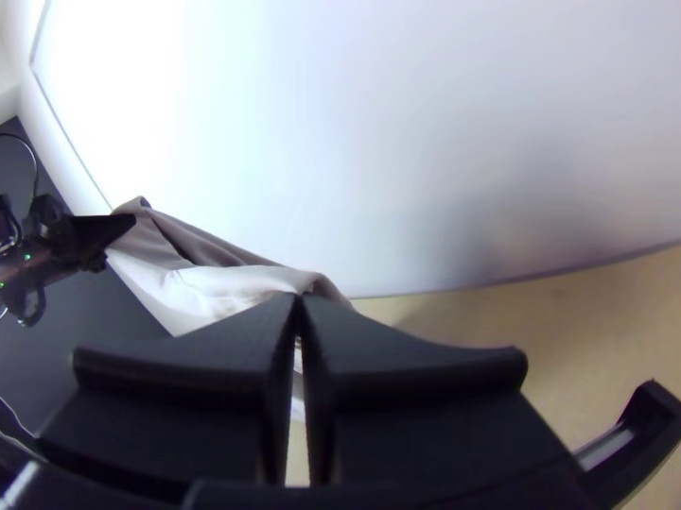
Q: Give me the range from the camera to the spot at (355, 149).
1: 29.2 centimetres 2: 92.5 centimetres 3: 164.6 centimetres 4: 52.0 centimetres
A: 4: 52.0 centimetres
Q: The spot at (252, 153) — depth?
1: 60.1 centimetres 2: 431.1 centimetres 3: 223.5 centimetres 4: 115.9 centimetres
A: 1: 60.1 centimetres
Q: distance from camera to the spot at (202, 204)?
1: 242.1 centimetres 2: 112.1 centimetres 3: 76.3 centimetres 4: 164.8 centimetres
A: 3: 76.3 centimetres
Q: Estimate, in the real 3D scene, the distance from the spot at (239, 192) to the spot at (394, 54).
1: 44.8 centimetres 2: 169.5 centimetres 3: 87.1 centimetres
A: 1: 44.8 centimetres
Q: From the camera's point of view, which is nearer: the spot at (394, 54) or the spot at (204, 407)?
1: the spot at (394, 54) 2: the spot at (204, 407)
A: 2: the spot at (204, 407)
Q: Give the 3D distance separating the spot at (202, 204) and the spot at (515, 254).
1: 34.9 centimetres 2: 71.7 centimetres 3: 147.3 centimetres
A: 2: 71.7 centimetres
